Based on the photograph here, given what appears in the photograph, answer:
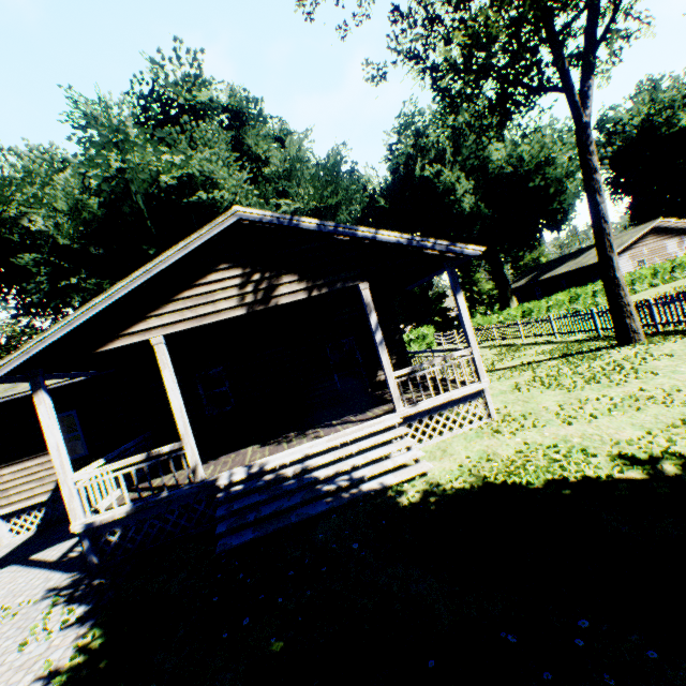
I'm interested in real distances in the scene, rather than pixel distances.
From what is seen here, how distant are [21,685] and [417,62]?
17.5 meters

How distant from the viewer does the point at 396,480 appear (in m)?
7.01

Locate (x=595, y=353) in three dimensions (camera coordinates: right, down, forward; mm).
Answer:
(9671, 390, 13141)

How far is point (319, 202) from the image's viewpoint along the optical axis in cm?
2762

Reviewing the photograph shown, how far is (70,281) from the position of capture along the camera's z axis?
1894 centimetres

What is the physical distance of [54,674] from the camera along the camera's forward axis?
4.64 metres

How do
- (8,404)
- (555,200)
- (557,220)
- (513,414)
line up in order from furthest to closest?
(557,220) > (555,200) > (8,404) > (513,414)

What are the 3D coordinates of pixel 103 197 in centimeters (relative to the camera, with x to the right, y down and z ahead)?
(-1423, -863, 2038)

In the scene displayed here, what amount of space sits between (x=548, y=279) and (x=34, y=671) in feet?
166

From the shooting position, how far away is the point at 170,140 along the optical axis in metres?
17.4

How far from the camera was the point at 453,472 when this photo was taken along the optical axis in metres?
7.03

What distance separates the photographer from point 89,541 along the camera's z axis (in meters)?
7.27

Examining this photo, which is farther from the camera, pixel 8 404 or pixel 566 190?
pixel 566 190

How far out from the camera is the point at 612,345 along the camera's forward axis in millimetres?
13469

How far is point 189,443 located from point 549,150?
3474 centimetres

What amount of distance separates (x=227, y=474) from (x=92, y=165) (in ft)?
58.7

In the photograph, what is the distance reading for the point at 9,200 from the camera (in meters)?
16.8

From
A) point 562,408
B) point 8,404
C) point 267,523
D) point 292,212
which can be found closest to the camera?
point 267,523

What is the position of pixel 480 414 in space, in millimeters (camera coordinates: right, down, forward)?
(3724, 1927, 9273)

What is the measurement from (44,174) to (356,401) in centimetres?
2648

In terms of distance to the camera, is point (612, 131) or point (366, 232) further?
point (612, 131)

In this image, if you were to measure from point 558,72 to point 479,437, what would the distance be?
44.1 ft
